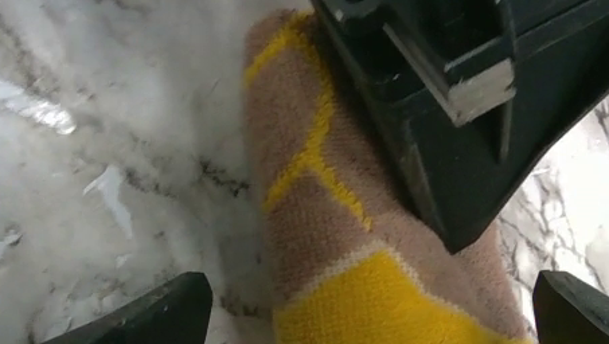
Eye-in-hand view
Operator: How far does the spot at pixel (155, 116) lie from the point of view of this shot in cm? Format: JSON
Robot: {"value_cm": 15.8}
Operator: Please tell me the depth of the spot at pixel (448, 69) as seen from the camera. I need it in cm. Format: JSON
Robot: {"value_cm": 7.0}
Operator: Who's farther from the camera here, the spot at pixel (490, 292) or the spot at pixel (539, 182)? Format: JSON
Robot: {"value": "spot at pixel (539, 182)"}
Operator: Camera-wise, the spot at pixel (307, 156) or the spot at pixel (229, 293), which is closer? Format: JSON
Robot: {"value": "spot at pixel (307, 156)"}
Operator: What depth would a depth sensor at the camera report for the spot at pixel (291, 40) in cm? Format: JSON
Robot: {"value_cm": 13.8}
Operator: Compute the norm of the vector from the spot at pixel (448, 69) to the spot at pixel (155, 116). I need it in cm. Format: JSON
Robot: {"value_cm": 10.4}
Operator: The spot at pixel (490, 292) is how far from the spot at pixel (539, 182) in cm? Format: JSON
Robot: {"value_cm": 8.8}
